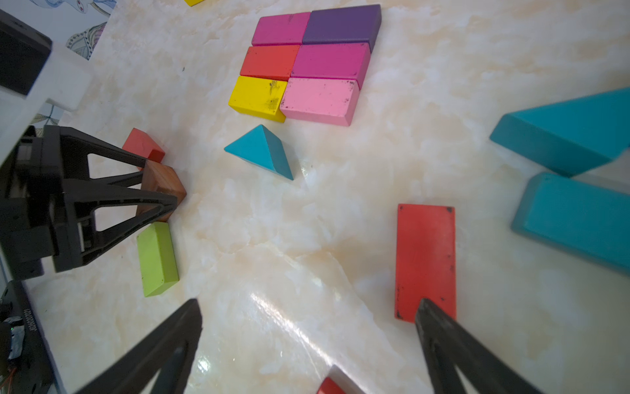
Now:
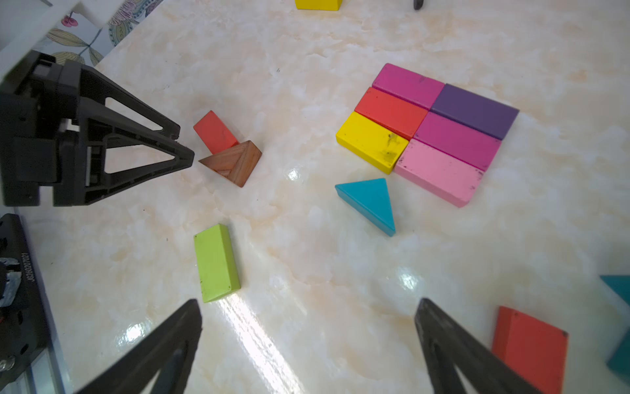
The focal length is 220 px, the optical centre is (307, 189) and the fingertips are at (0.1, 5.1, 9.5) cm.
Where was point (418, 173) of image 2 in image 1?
[298, 108]
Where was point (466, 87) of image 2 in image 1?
[335, 6]
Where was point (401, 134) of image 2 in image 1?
[280, 77]
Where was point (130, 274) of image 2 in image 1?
[100, 298]
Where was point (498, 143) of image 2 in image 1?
[368, 47]
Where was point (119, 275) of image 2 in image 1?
[93, 302]
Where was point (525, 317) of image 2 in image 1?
[410, 206]
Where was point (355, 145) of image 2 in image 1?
[244, 106]
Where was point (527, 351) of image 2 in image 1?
[417, 240]
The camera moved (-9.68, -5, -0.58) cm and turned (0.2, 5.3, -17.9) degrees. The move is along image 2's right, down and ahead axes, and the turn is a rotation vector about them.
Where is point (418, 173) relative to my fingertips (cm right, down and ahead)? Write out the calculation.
Same point in image 1: (298, 108)
Lens distortion: small
With the camera's turn undone = (298, 108) rotated by (-0.2, -5.3, 17.9) degrees = (303, 107)
Disparity in x = 303 - 418 = -115 px
Pixels from centre = 303 - 307 = -4 px
Depth = (focal length * move right - pixels from centre * move ahead) / disparity = (220 * (-9.68) - (-4) * (-0.58)) / (-115) = (-2129.6 - 2.32) / (-115) = -2131.92 / (-115) = 18.5 cm
Right of the camera = (x - centre x) * depth / focal length = (418 - 307) * 18.5 / 220 = 9.3 cm
Down from the camera = (y - centre y) * depth / focal length = (173 - 189) * 18.5 / 220 = -1.3 cm
From the fingertips = (right, down, depth) - fingertips = (9.3, -1.3, 18.5) - (0.1, 5.1, 9.5) = (9.2, -6.4, 9.0) cm
Between the fingers? no
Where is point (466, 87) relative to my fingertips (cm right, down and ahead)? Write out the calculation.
Same point in image 1: (335, 6)
Lens distortion: small
With the camera's turn undone = (335, 6) rotated by (-0.2, -5.3, 17.9) degrees = (368, 25)
Disparity in x = 368 - 466 = -98 px
Pixels from centre = 368 - 307 = 61 px
Depth = (focal length * move right - pixels from centre * move ahead) / disparity = (220 * (-9.68) - 61 * (-0.58)) / (-98) = (-2129.6 - (-35.38)) / (-98) = -2094.22 / (-98) = 21.4 cm
Right of the camera: about 15.5 cm
Down from the camera: about -9.1 cm
From the fingertips = (right, down, depth) - fingertips = (15.5, -9.1, 21.4) - (0.1, 5.1, 9.5) = (15.4, -14.2, 11.9) cm
Between the fingers? no
